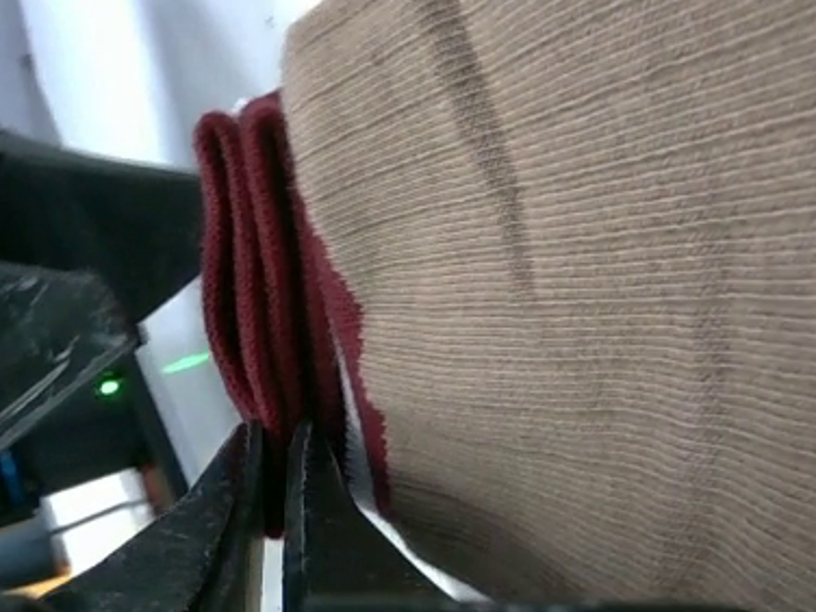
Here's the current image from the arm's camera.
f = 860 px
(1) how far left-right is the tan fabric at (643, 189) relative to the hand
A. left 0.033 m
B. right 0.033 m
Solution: B.
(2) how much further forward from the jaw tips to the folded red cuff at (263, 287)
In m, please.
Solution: 0.010 m
